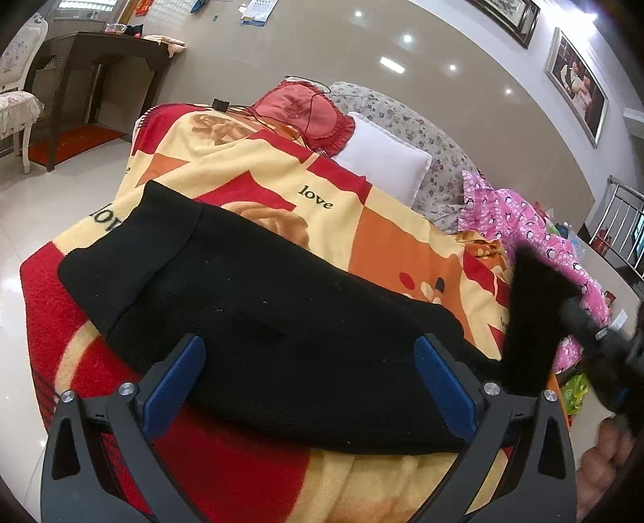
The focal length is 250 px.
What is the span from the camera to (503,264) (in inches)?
28.33

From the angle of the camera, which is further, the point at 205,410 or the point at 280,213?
the point at 280,213

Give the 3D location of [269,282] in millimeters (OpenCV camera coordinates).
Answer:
(-24, 12, 150)

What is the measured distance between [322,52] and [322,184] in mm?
1231

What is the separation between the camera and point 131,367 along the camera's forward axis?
8.3 cm

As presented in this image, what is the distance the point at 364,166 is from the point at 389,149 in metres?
0.140

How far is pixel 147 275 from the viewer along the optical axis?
0.108m

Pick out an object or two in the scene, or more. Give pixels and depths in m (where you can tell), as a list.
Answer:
- pink garment [535,225]
- red cushion [306,113]: 0.824 m
- white pillow [382,161]: 0.846 m
- dark desk [97,81]

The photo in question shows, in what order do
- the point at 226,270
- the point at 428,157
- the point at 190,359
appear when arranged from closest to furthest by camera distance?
the point at 190,359 < the point at 226,270 < the point at 428,157

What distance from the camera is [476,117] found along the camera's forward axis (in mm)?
1016

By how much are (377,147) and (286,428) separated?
95.3 cm

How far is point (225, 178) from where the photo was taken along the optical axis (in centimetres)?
26.7

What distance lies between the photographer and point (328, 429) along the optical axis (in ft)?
0.303

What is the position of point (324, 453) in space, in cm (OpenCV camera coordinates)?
(0.8, 9.5, 9.7)

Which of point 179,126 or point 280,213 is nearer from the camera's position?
point 280,213

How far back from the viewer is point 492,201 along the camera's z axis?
98.0cm

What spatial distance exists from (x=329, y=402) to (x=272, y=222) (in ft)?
0.627

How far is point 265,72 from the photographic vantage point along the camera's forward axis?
1.103m
